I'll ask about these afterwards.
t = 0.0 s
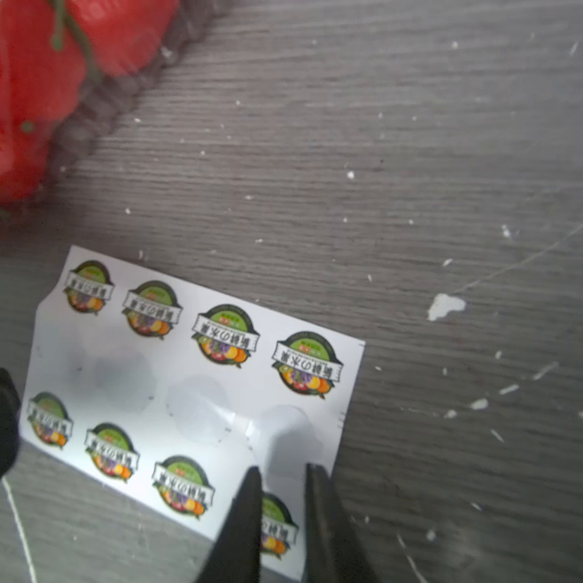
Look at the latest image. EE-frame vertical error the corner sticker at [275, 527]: Down 2.0 centimeters.
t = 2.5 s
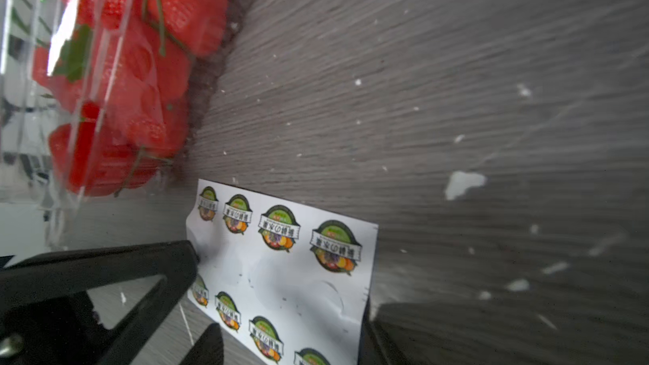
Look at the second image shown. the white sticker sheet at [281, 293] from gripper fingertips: 2.6 centimeters.
